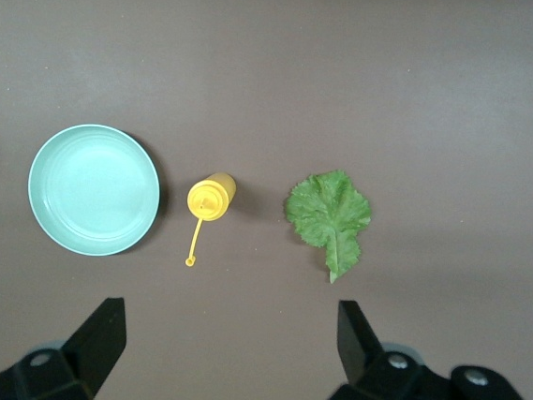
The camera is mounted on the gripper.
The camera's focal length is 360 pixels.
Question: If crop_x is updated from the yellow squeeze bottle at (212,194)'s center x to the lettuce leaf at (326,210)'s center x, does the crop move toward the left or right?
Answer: right

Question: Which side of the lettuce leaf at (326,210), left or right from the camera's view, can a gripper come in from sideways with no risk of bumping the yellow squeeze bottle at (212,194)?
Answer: right

